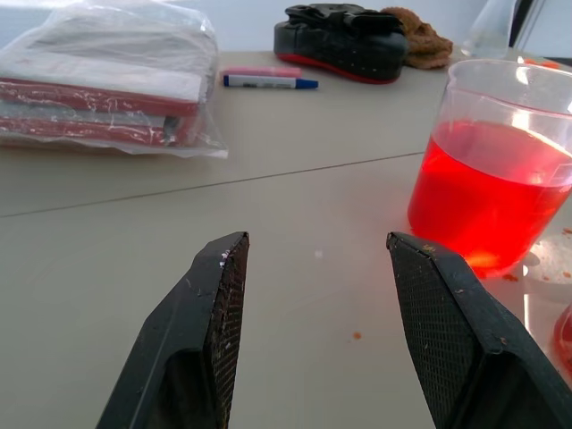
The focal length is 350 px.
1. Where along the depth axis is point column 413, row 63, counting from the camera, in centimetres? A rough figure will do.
59 cm
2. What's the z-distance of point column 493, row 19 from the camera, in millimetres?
648 mm
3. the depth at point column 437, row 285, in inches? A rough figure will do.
3 in
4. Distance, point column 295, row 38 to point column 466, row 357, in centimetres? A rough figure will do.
56 cm
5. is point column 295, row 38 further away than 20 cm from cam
Yes
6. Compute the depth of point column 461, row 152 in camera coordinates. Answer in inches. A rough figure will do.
8 in
